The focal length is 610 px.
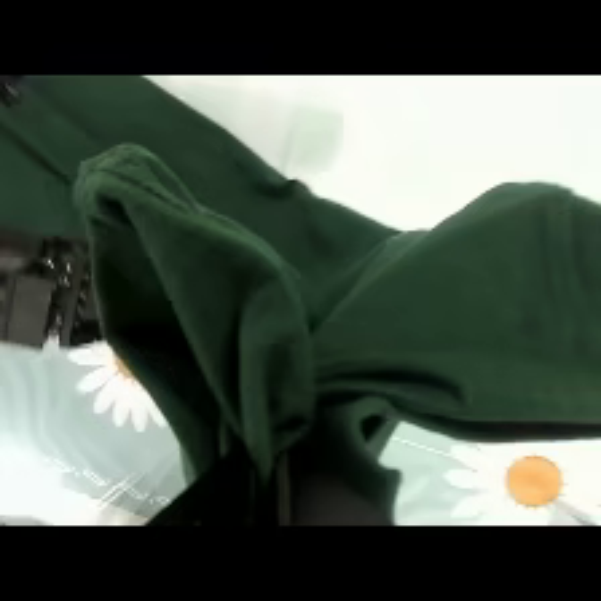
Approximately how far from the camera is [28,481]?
562 millimetres

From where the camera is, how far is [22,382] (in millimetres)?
543

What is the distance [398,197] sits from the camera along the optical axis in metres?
0.438

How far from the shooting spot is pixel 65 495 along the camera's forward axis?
555mm

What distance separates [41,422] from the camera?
0.546 m

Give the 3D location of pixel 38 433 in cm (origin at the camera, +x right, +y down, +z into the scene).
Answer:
(-19.8, 8.9, 54.9)

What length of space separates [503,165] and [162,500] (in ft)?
1.239

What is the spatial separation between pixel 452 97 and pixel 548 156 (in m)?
0.075

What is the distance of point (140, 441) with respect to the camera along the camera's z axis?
52.6 centimetres

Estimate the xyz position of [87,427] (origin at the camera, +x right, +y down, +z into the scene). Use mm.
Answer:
(-151, 82, 536)

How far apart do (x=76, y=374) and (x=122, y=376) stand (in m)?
0.043

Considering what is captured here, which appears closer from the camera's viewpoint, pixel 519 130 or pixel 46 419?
pixel 519 130

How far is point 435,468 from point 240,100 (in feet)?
1.020

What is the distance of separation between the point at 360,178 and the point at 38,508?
0.406 metres

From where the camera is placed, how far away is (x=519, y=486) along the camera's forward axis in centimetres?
45.2

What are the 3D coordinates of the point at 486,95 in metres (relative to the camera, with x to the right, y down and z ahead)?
(0.151, -0.159, 0.412)

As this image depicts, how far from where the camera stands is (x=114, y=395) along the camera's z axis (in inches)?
20.62

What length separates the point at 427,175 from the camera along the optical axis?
1.413 ft
